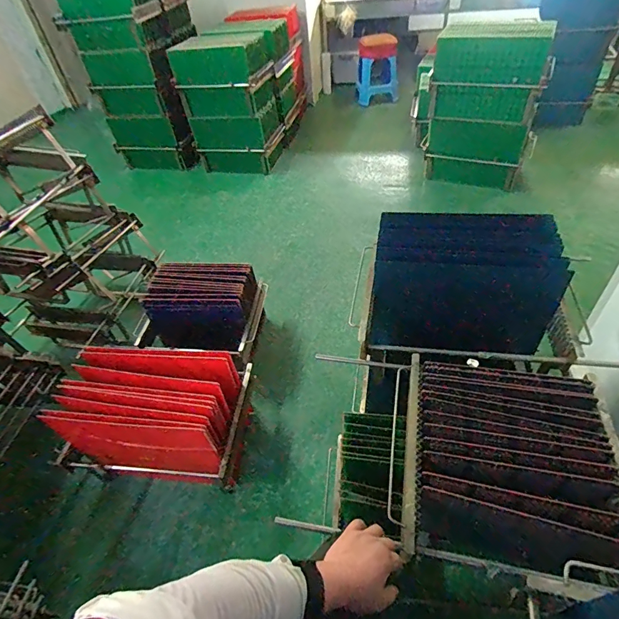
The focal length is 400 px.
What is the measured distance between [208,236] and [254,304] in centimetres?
116.2

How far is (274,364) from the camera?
1818 mm

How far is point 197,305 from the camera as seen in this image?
172.0 cm

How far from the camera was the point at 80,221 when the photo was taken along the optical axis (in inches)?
86.37

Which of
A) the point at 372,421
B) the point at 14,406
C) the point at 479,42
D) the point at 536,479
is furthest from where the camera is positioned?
the point at 479,42

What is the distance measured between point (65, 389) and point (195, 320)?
56.3cm

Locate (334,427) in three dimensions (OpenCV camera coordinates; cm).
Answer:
(9.8, 46.8, 156.8)

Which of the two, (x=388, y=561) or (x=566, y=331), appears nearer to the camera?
(x=388, y=561)

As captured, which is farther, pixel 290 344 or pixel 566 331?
pixel 290 344

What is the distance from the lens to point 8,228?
1.500 m

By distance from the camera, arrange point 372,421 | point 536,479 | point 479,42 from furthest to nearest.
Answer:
1. point 479,42
2. point 372,421
3. point 536,479

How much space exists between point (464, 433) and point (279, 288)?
4.992ft

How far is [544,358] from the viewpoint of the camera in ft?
3.104

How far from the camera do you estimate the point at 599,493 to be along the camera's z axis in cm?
70.0

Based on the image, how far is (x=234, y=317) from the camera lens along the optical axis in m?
1.660

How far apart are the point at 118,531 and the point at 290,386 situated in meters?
0.797

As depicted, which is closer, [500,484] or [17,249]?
[500,484]

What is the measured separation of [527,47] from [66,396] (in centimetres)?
276.5

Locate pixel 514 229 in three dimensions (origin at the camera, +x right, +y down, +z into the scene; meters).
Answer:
(0.549, -0.214, 1.063)

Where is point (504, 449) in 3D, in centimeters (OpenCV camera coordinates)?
(37.9, 27.1, 77.1)

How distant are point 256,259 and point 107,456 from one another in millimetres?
1350

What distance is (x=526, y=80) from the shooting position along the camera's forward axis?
2234 millimetres

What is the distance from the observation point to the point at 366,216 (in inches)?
103.18
